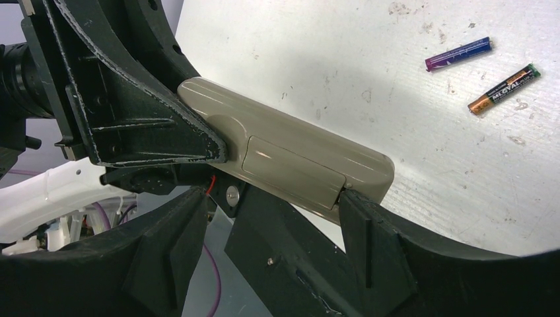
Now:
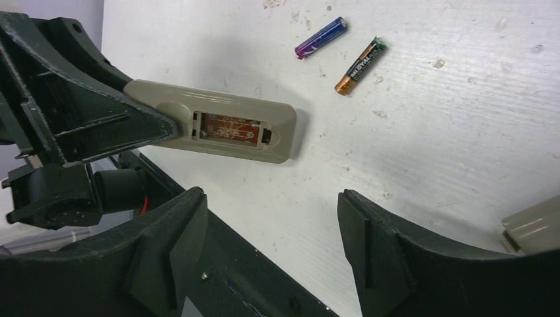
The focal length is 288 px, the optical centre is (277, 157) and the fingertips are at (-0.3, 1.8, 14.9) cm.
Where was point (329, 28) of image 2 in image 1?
[473, 47]
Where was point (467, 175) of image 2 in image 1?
out of view
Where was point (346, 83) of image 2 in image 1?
[483, 104]
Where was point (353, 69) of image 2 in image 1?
[495, 91]
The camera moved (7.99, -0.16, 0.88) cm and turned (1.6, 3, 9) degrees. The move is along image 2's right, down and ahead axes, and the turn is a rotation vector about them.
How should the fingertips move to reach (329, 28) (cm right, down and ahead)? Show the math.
In image 1: (473, 47)
Lens distortion: small
With the camera's turn undone = (473, 47) rotated by (-1.6, -3, -9) degrees = (432, 33)
Shift in x = 432 - 329 = 103 px
Pixels from centre = 432 - 277 = 155 px
Depth = (focal length * move right - pixels from centre * move ahead) / shift = (288 * 7.99 - 155 * 0.88) / 103 = (2301.12 - 136.4) / 103 = 2164.72 / 103 = 21.0 cm
Right of the camera = (x - centre x) * depth / focal length = (329 - 277) * 21.0 / 288 = 3.8 cm
Down from the camera = (y - centre y) * depth / focal length = (28 - 157) * 21.0 / 288 = -9.4 cm
Offset = (right, down, depth) - fingertips = (3.8, -9.4, 21.0) - (-0.3, 1.8, 14.9) = (4.1, -11.2, 6.1) cm
Is that point where the fingertips would close? no
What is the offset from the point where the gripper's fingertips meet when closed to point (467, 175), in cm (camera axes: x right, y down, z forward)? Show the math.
In image 1: out of view, so can't triangulate
Depth ~ 16.1 cm
Right of the camera = (x - centre x) * depth / focal length = (467 - 277) * 16.1 / 288 = 10.6 cm
Down from the camera = (y - centre y) * depth / focal length = (175 - 157) * 16.1 / 288 = 1.0 cm
Offset = (right, down, depth) - fingertips = (10.6, 1.0, 16.1) - (-0.3, 1.8, 14.9) = (10.9, -0.8, 1.2) cm
Is that point where the fingertips would close? no
